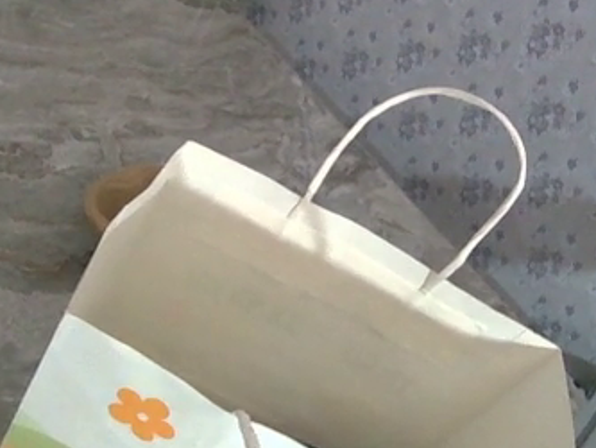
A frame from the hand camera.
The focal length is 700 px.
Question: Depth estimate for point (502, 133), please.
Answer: 82 centimeters

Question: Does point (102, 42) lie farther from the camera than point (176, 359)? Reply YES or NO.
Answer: YES

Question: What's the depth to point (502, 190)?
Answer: 84 centimeters

